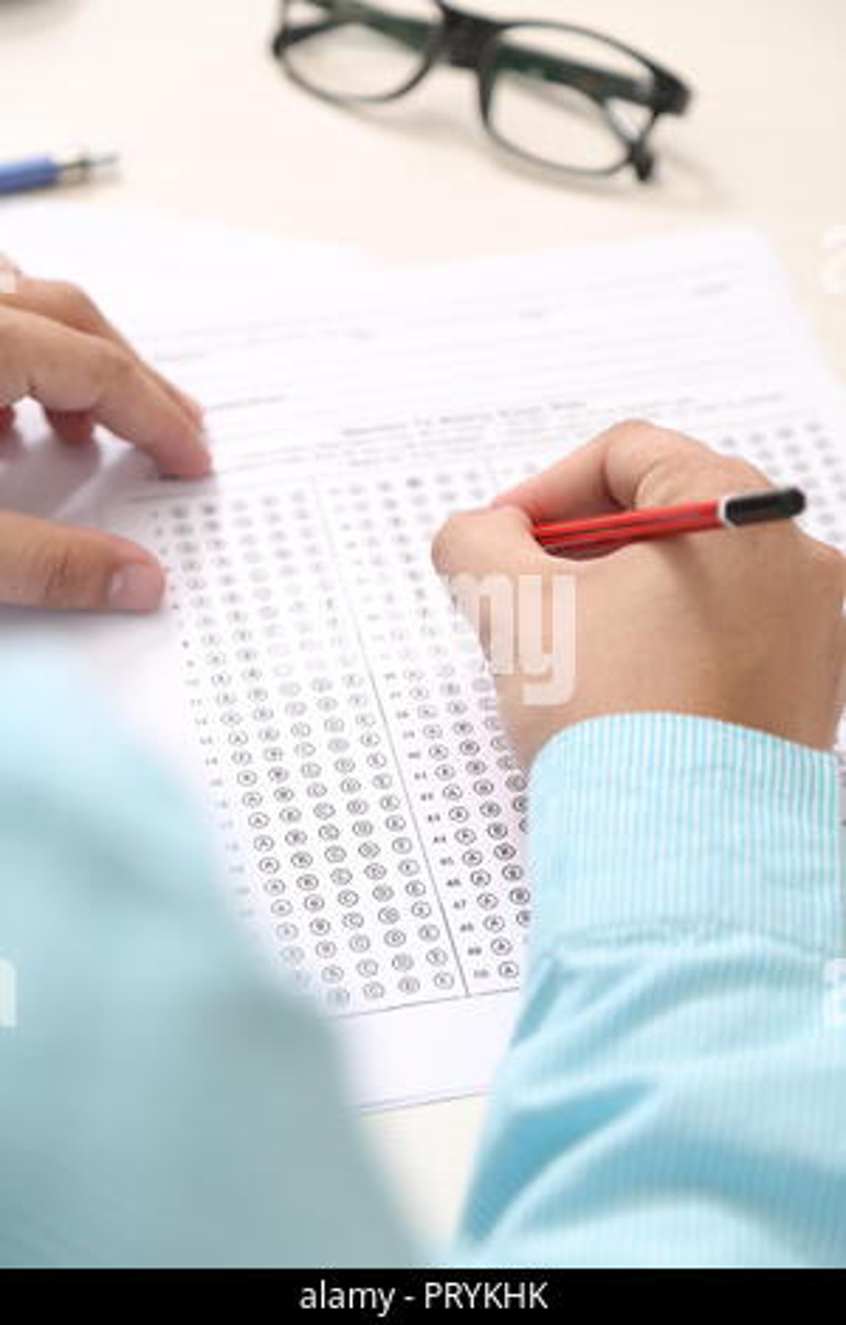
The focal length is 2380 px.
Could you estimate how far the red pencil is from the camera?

0.663 metres.

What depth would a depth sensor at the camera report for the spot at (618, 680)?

0.642 metres.

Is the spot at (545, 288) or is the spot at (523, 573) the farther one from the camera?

The spot at (545, 288).

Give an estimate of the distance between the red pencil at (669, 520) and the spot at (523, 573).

0.046 metres.

